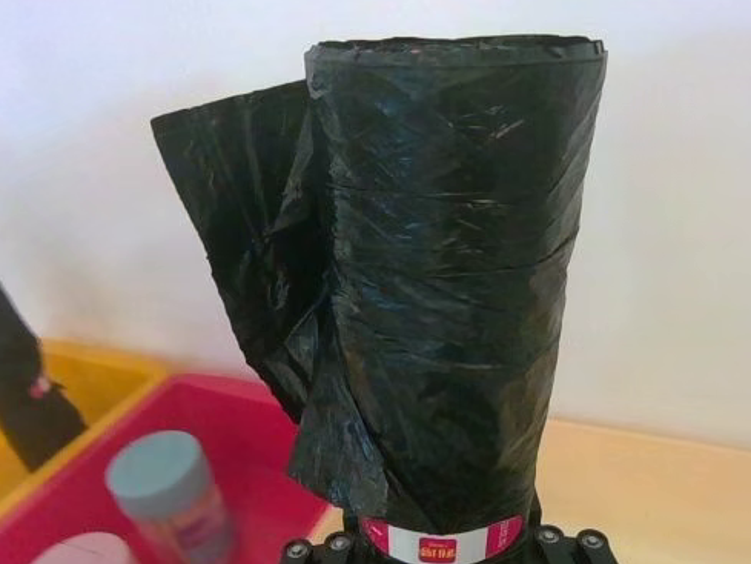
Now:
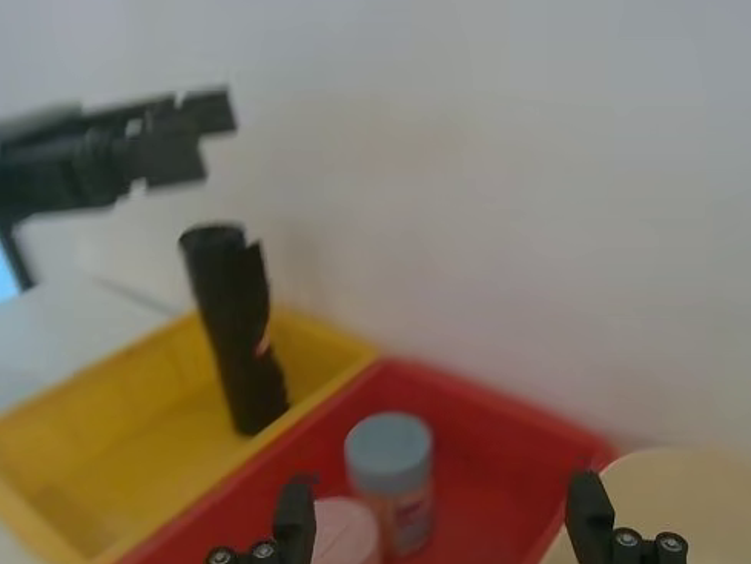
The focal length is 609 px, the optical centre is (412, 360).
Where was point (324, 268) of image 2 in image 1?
[102, 292]
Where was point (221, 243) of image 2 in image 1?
out of view
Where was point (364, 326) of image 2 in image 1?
[157, 345]
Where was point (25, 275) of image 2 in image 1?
out of view
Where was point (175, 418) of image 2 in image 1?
out of view
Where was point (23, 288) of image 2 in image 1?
out of view
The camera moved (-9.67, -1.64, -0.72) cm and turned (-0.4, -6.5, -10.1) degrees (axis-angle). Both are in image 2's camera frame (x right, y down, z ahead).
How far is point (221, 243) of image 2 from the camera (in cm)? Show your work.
Same point in image 1: out of view, so can't triangulate
Depth by eye: about 39.4 cm
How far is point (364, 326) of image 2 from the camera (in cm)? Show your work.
Same point in image 1: (157, 345)
Lens distortion: small
Without the rotation = (157, 345) rotated by (0.4, 6.5, 10.1) degrees = (241, 305)
Parallax in x = 241 - 364 = -123 px
Pixels from centre = 241 - 412 = -171 px
Depth = (focal length * move right - pixels from centre * move ahead) / parallax = (609 * (-9.67) - (-171) * (-0.72)) / (-123) = (-5889.03 - 123.12) / (-123) = -6012.15 / (-123) = 48.9 cm
